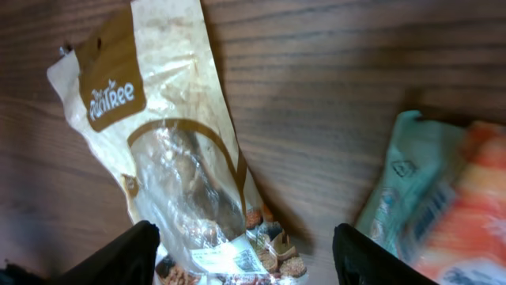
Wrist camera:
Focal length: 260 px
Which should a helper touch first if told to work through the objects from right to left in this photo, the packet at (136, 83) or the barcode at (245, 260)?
The barcode
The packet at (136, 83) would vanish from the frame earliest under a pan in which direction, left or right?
Right
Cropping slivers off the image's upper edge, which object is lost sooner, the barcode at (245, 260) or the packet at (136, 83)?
The packet
